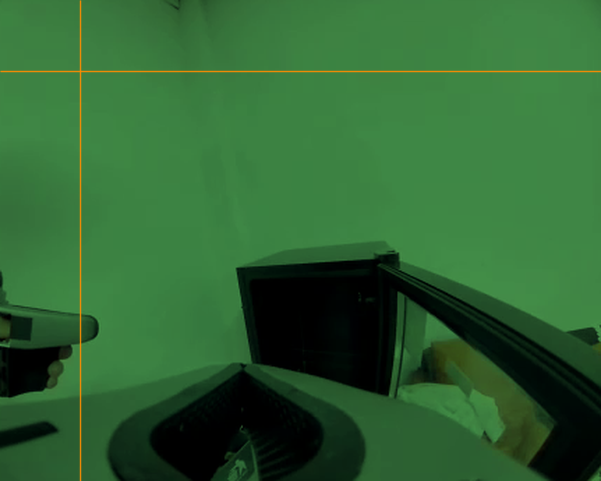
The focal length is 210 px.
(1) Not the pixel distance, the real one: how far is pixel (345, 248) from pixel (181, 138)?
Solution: Approximately 32.5 inches.
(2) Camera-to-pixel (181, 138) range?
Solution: Depth: 31.8 inches.
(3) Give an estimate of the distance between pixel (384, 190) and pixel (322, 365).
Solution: That's roughly 27.2 inches.
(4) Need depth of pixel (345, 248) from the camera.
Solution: About 25.5 inches from the camera.
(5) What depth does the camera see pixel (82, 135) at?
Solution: 15.9 inches, roughly.
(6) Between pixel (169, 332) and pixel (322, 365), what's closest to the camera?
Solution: It looks like pixel (169, 332) is nearer.
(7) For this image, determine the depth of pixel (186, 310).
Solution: Looks like 27.9 inches.
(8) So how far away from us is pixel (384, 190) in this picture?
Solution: Estimated at 28.3 inches.
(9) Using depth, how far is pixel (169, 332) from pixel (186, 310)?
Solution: I'd say 4.4 inches.
